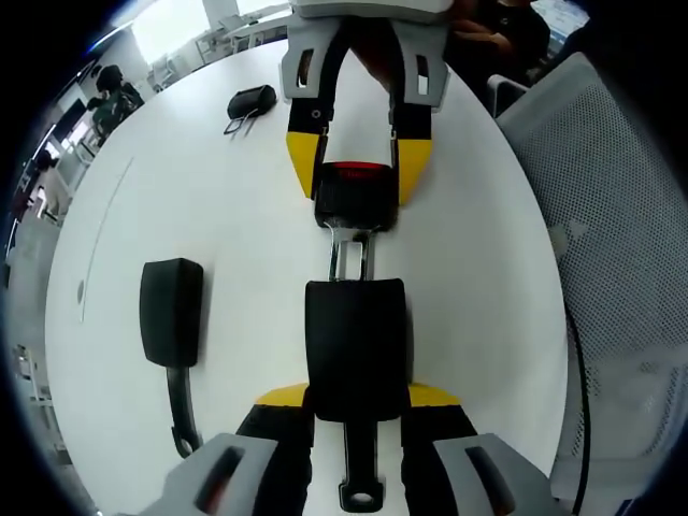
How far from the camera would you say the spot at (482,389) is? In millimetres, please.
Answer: 117
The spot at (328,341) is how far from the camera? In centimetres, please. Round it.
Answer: 10
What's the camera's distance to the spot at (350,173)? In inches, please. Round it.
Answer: 5
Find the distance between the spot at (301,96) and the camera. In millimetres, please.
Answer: 100
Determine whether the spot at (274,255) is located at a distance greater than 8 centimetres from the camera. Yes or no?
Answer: yes
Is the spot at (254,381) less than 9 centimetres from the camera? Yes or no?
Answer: no
